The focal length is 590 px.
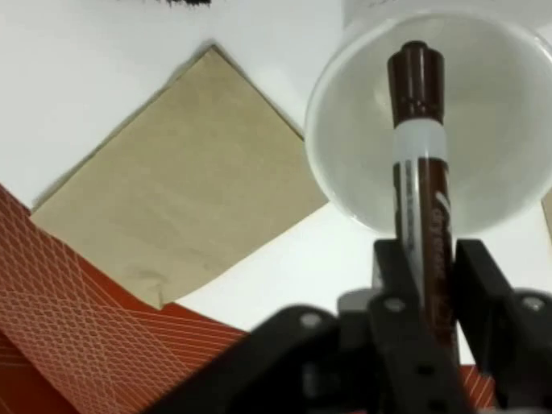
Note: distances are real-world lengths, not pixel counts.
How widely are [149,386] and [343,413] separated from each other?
859 mm

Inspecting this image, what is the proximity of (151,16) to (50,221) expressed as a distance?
0.155 metres

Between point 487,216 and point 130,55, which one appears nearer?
point 487,216

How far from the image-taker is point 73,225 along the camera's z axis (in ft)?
1.230

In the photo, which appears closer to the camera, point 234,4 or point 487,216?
point 487,216

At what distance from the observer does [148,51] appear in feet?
0.986

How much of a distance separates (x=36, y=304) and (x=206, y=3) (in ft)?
2.238

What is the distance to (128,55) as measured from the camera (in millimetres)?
304

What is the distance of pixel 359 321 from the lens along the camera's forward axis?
0.128 metres

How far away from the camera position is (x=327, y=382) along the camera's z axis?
4.68 inches

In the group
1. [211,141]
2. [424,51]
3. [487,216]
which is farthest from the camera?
[211,141]

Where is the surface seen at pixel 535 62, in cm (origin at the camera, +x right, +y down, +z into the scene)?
(8.6, -4.8, 19.1)

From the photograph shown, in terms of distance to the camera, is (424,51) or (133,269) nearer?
(424,51)

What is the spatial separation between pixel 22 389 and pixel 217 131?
0.735m

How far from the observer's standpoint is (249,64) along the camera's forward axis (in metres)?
0.296

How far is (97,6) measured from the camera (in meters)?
0.291

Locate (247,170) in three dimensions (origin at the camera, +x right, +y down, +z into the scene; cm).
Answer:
(-1.5, -2.0, 33.2)

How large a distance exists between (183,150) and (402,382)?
10.07 inches

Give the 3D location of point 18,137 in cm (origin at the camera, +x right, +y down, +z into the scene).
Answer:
(-14.4, -3.9, 34.5)

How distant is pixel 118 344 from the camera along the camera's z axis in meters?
0.873

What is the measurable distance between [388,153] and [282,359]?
0.534 ft

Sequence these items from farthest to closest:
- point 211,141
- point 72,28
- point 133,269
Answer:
point 133,269
point 211,141
point 72,28

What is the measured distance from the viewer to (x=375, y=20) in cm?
19.9
